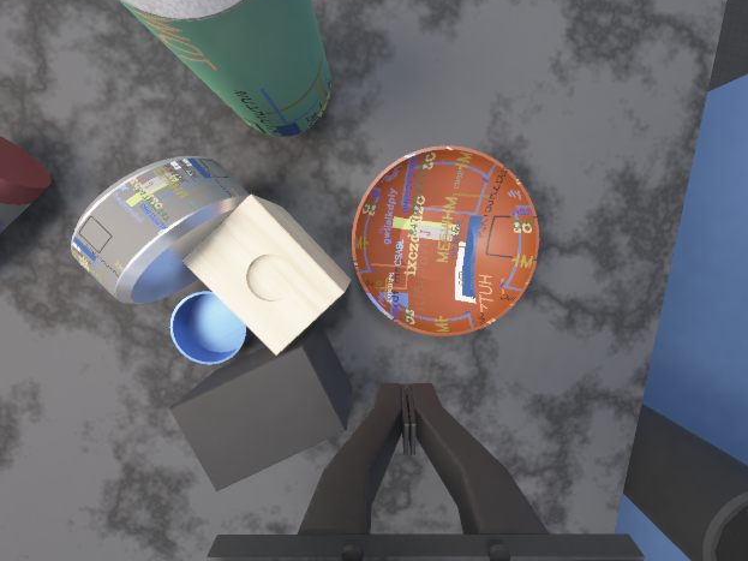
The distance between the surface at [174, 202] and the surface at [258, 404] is 11.0 cm.
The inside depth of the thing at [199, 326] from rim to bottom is 1.7 cm.
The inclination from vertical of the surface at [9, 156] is 0°.
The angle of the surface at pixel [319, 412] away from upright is 90°.
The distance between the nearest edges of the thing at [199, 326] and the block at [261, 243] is 1.2 cm.
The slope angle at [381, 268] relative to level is 42°.
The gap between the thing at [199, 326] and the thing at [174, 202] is 0.6 cm.
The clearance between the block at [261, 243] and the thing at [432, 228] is 0.8 cm.
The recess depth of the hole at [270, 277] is 0.4 cm.
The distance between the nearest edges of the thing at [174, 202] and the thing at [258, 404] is 5.6 cm.
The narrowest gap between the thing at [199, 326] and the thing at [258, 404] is 0.5 cm.
